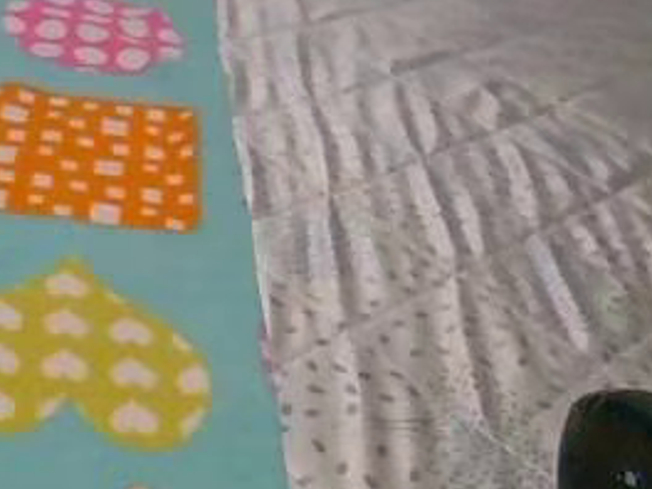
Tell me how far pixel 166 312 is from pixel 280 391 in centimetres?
6.7

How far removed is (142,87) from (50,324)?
0.814ft

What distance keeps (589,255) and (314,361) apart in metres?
0.229

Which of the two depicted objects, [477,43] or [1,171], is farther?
[477,43]

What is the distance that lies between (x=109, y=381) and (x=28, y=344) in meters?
0.041

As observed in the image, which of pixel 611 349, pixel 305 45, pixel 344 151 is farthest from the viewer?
pixel 305 45

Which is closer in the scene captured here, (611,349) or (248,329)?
(248,329)

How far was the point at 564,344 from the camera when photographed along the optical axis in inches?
21.75

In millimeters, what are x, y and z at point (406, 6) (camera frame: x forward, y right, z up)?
(906, 65, 202)

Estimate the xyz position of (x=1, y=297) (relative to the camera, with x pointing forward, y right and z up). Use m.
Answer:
(0.452, -0.150, -0.024)

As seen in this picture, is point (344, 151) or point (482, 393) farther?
point (344, 151)

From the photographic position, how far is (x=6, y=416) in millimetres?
394

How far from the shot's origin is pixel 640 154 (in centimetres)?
78.4

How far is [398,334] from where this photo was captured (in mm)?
519

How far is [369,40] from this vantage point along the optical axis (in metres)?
0.822

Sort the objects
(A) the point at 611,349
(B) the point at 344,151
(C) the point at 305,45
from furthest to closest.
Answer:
(C) the point at 305,45
(B) the point at 344,151
(A) the point at 611,349

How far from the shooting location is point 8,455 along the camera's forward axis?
0.375 metres

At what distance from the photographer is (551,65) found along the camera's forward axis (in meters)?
0.884

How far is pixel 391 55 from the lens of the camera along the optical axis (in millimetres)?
811

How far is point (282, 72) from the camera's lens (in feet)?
2.406

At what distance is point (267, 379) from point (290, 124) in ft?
0.840

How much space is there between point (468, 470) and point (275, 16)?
0.468 metres

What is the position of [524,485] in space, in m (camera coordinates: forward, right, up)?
(0.457, 0.088, -0.108)
